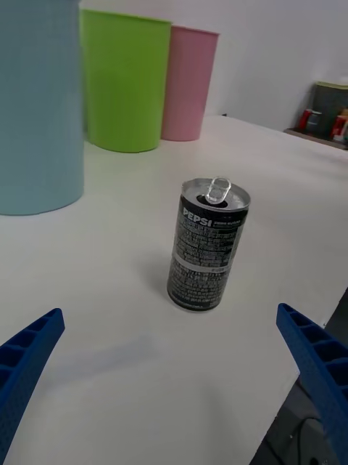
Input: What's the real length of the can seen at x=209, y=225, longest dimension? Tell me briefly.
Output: The real-world length of the can seen at x=209, y=225 comes to approximately 4.5 inches.
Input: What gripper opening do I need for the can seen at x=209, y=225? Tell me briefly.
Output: For the can seen at x=209, y=225, the width is 1.9 inches.
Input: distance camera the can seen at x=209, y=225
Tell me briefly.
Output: In this image, the depth of the can seen at x=209, y=225 is roughly 7.8 inches.
